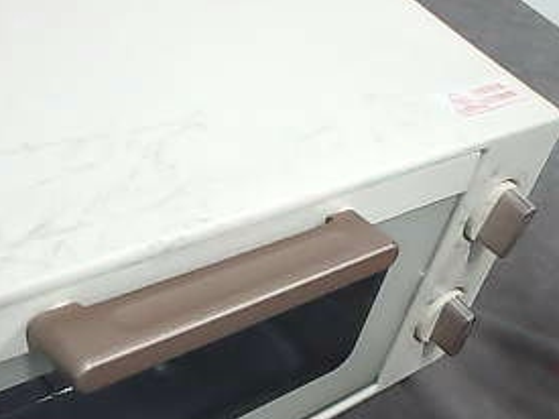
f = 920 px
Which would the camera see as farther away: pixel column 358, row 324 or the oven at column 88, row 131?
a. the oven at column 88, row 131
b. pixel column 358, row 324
b.
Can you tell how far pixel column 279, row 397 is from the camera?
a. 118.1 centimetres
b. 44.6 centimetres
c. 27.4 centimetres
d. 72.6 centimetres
b.
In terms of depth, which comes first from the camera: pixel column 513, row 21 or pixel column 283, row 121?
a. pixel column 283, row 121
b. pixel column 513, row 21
a.
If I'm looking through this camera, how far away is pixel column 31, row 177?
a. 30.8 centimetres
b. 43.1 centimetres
a.
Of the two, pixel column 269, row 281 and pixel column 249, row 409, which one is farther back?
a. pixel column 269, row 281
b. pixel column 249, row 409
b.
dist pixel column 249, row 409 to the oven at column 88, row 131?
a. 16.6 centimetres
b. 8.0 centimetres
a.
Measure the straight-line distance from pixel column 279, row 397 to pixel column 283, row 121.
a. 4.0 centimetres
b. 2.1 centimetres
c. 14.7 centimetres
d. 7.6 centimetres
c.
